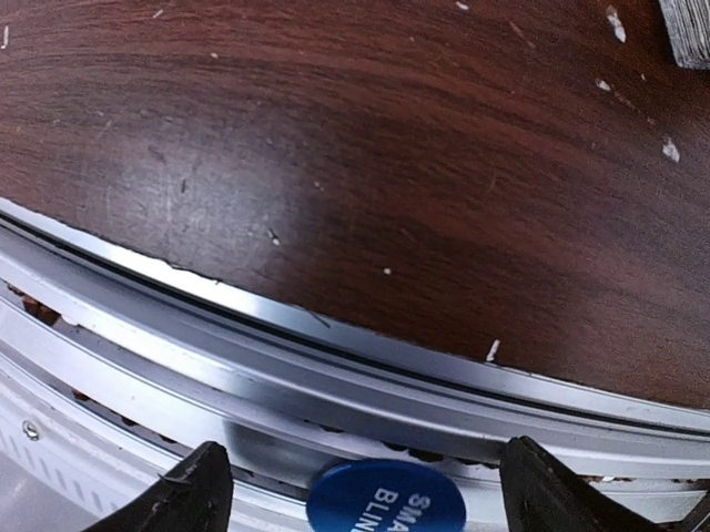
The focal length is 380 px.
claw tip to the blue poker chip distance - 1.4 cm
